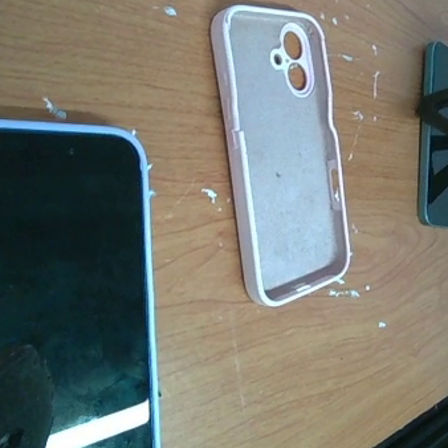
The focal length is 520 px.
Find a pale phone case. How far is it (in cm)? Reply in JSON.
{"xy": [280, 122], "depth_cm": 27.9}
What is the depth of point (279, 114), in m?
0.279
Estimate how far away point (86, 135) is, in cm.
19.1
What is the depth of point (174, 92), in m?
0.234
